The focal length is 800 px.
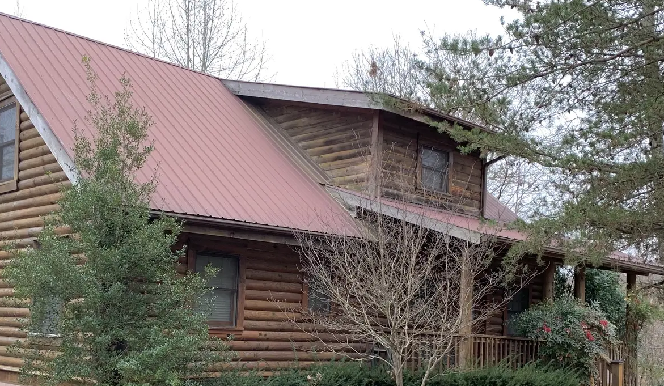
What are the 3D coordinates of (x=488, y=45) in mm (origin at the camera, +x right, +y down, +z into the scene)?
(1835, -1740, 9719)

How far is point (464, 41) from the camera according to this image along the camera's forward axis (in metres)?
9.81

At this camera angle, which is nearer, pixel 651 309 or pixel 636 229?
pixel 636 229

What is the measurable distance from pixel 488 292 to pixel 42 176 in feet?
30.8

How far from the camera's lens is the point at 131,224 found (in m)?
10.5

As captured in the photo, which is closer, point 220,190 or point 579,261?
point 579,261

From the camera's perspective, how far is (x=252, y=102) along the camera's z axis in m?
18.5

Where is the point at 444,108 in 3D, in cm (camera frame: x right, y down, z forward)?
(138, -104, 1012)

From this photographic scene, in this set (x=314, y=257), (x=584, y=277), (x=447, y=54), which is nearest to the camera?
(x=447, y=54)

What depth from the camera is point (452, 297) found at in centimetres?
1371

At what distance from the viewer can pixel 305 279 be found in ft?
46.5

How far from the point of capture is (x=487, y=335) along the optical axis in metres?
14.7

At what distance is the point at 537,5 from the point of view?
9487mm

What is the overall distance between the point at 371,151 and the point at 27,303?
7.37m

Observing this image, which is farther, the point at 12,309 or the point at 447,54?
the point at 12,309

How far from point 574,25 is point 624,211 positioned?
2126 mm

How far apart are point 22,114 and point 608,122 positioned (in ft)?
31.6

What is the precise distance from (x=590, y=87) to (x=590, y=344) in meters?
6.84

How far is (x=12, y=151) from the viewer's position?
14.3 metres

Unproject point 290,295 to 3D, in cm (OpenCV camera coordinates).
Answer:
(-74, 181, 1411)

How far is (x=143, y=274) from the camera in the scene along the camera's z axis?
1050 centimetres

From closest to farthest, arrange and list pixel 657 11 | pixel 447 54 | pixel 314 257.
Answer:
1. pixel 657 11
2. pixel 447 54
3. pixel 314 257

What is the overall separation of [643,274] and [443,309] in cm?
610
